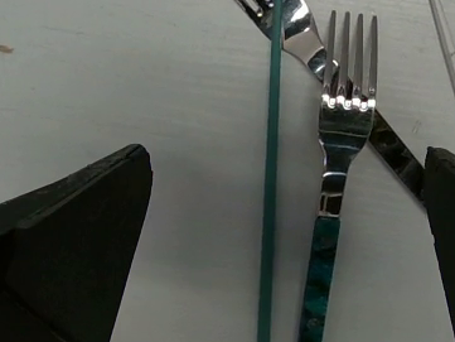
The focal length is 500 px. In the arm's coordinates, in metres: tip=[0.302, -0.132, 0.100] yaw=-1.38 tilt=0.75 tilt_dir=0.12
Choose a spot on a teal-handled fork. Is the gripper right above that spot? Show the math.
Teal-handled fork: at (347, 99)
Spot straight below the gripper: (281, 112)
Error right in the image ~ 0.029 m
Error up in the image ~ 0.008 m
Image right, in the arm's axes = (cos(yaw), sin(yaw)) = (cos(-1.38), sin(-1.38)) = (0.190, -0.982)
Image up, in the arm's axes = (-sin(yaw), cos(yaw)) = (0.982, 0.190)
Move = error right * image right + error up * image up = 0.029 * (0.190, -0.982) + 0.008 * (0.982, 0.190) = (0.013, -0.027) m
New position = tip + move = (0.302, -0.132) + (0.013, -0.027) = (0.315, -0.159) m
Length of the move = sqrt(0.013**2 + (-0.027)**2) = 0.030 m
Lined up (within 0.02 m)? 0.030 >= 0.02, so no
